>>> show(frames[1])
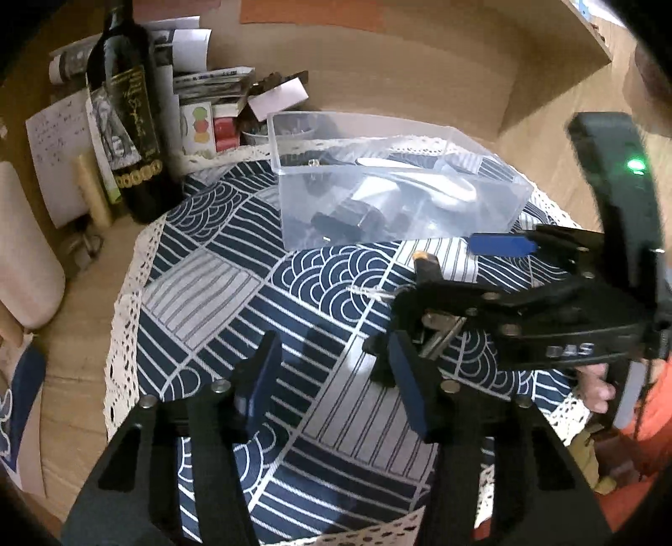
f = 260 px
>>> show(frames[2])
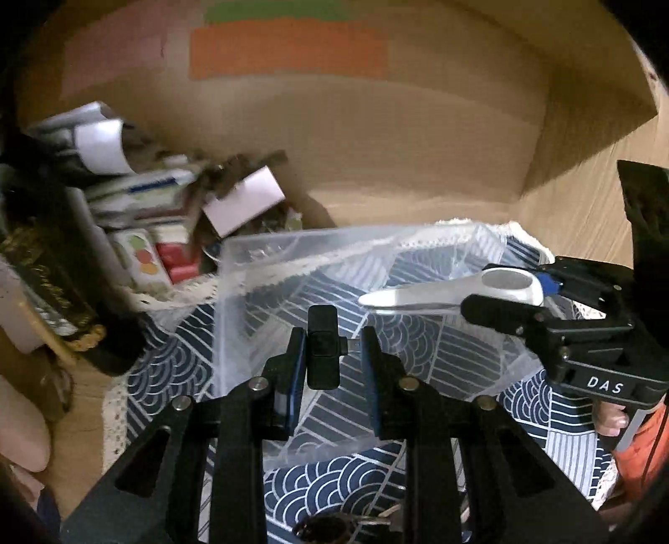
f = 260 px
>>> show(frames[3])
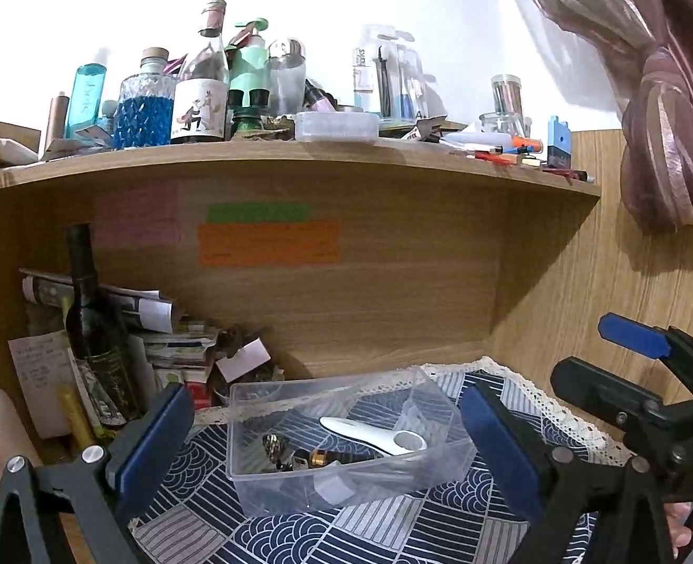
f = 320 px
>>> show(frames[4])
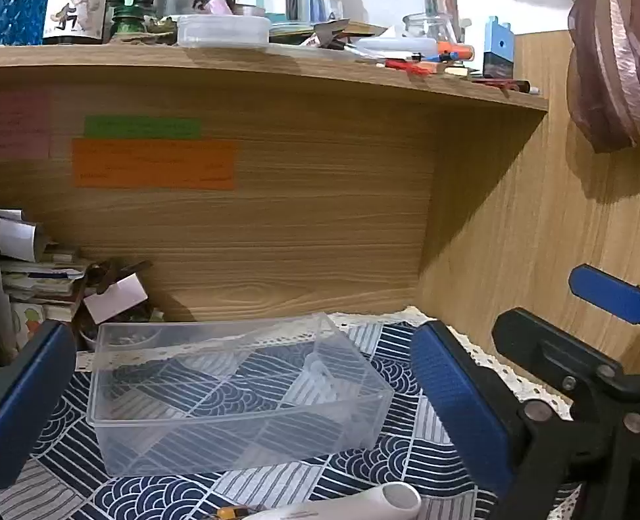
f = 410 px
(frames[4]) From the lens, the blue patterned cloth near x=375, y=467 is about 14 inches away.
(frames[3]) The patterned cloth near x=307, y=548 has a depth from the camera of 9 inches.
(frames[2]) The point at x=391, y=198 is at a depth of 13 inches.
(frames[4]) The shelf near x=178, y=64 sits 10 inches from the camera.
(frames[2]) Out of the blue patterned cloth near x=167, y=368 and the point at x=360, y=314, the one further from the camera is the point at x=360, y=314.
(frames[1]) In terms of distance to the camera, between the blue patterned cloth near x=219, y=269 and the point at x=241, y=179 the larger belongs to the point at x=241, y=179.
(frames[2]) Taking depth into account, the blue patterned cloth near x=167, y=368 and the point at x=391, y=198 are 13 inches apart.
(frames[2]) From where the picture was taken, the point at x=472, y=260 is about 10 inches away.
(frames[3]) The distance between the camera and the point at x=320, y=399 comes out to 17 inches.
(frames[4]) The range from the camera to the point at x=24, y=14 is 8 inches.
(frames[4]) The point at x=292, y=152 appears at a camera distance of 20 inches.
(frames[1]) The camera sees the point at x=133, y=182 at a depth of 7 inches.
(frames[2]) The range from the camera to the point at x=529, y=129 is 11 inches.
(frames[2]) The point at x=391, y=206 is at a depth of 14 inches.
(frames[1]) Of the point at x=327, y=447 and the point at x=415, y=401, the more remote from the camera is the point at x=327, y=447.
